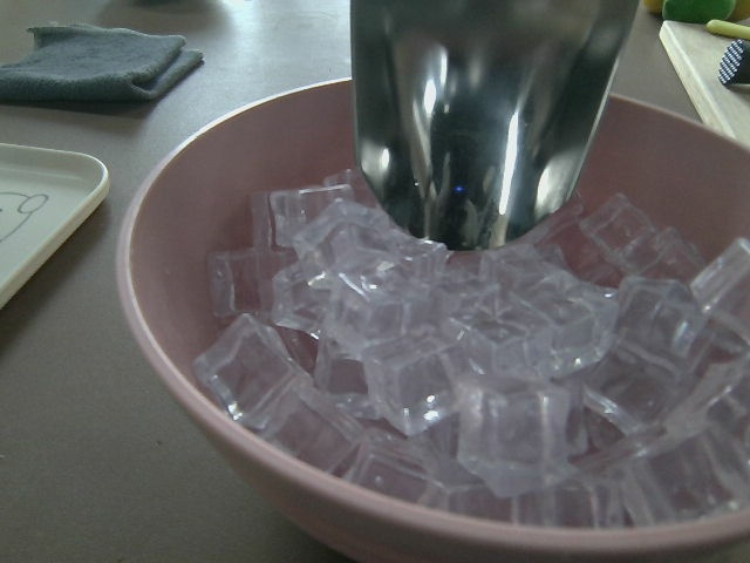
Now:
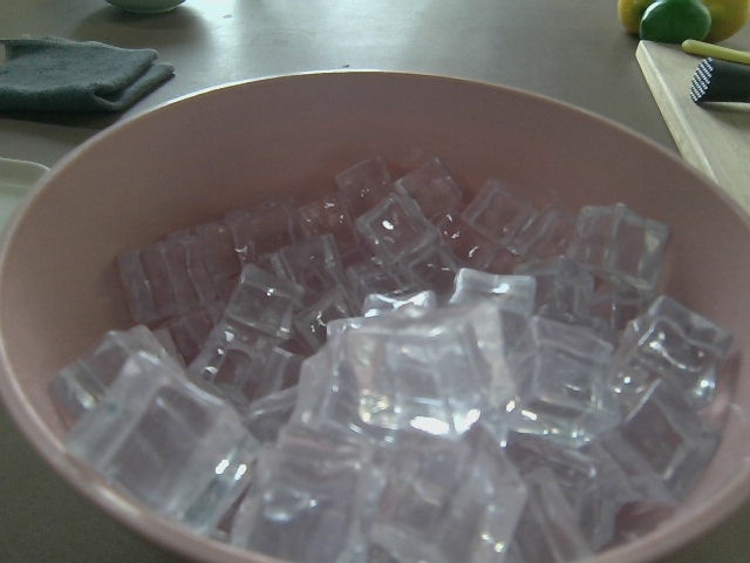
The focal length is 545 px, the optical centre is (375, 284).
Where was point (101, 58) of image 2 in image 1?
[130, 45]
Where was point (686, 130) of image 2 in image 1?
[716, 113]
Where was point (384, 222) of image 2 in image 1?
moved
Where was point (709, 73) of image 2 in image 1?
[739, 55]
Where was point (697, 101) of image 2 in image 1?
[726, 83]
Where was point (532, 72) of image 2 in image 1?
hidden
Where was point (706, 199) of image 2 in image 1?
out of view
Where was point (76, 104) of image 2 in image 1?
[113, 93]
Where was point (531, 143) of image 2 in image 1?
hidden
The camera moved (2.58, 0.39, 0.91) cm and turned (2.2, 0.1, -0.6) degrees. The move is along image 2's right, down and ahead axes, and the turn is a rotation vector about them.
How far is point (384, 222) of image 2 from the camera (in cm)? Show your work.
In image 1: it moved, so can't triangulate
Depth by eye ≈ 22.4 cm
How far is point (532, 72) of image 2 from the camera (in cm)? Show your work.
In image 1: hidden, so can't triangulate
Depth by eye ≈ 50.6 cm
